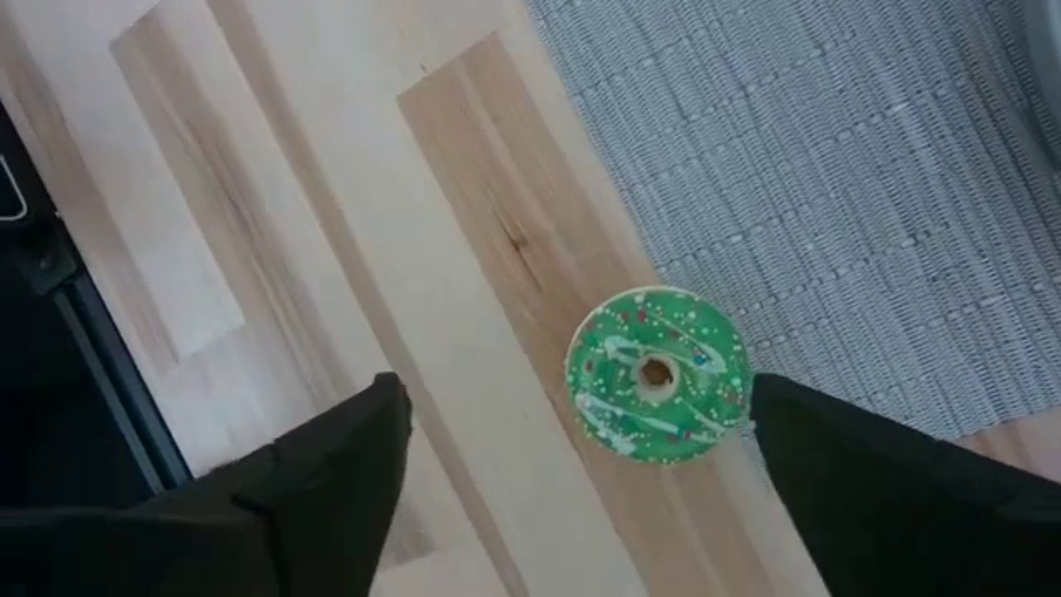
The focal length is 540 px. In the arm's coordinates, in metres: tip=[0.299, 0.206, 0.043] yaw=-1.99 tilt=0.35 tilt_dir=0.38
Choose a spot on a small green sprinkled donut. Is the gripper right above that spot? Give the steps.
Small green sprinkled donut: pixel (654, 377)
Spot straight below the gripper: (604, 358)
Gap right in the picture ≈ 0.012 m
Gap up in the picture ≈ -0.005 m
Picture right, in the arm's axes = (cos(yaw), sin(yaw)) = (cos(-1.99), sin(-1.99)) = (-0.407, -0.913)
Picture up, in the arm's axes = (-sin(yaw), cos(yaw)) = (0.913, -0.407)
Move = gap right × picture right + gap up × picture up = 0.012 × (-0.407, -0.913) + (-0.005) × (0.913, -0.407) = (-0.009, -0.009) m
Target = tip + move = (0.299, 0.206) + (-0.009, -0.009) = (0.290, 0.197) m
Distance to move = √((-0.009)² + (-0.009)²) = 0.013 m
Lined up (within 0.02 m)? 0.013 < 0.02, so yes
